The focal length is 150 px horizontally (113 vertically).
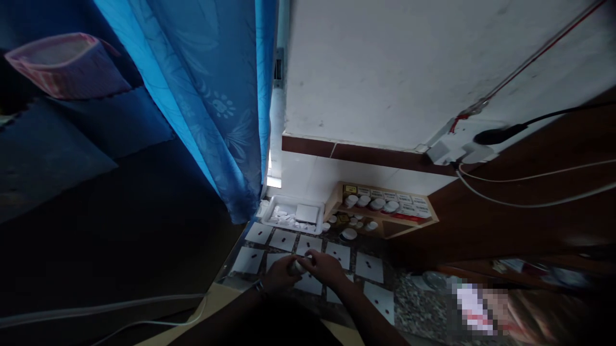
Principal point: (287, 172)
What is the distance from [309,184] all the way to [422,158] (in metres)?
0.382

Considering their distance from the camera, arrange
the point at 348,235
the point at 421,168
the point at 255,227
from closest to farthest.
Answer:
the point at 421,168, the point at 348,235, the point at 255,227

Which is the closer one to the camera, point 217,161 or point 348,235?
point 217,161

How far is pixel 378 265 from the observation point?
600mm

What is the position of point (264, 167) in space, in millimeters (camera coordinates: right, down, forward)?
(-83, -23, 559)

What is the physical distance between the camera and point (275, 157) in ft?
2.175

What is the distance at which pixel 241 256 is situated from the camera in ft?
2.007

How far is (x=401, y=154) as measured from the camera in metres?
0.417

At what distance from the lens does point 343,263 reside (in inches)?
23.67

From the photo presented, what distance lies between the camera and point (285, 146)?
979mm

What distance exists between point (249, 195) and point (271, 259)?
38.6 cm

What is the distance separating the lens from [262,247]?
642 mm

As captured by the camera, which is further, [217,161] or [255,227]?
[255,227]

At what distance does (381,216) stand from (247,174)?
515 millimetres

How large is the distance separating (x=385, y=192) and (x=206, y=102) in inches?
24.47

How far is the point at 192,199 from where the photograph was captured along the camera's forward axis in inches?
58.32

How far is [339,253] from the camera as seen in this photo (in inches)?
24.85

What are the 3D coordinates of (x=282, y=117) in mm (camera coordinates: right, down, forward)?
(-14, -226, 478)

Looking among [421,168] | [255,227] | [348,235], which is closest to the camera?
[421,168]

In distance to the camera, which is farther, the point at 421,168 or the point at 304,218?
the point at 304,218

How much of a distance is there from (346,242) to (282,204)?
36.0cm

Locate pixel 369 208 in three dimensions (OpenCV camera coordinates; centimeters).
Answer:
(29.5, 17.5, 54.4)

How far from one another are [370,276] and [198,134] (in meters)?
0.865
